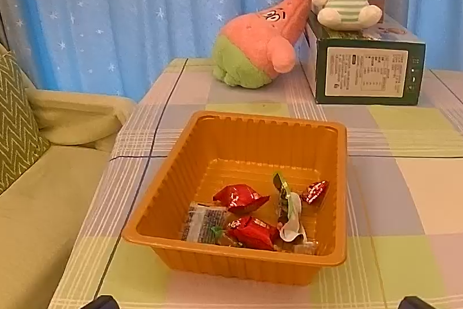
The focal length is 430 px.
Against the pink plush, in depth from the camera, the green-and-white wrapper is closer.
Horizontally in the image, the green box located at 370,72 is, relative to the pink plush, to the right.
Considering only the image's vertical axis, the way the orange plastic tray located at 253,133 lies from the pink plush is down.
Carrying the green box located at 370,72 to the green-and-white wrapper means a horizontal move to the left in the frame.
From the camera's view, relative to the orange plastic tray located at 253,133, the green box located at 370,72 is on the right.
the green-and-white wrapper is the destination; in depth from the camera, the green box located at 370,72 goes closer
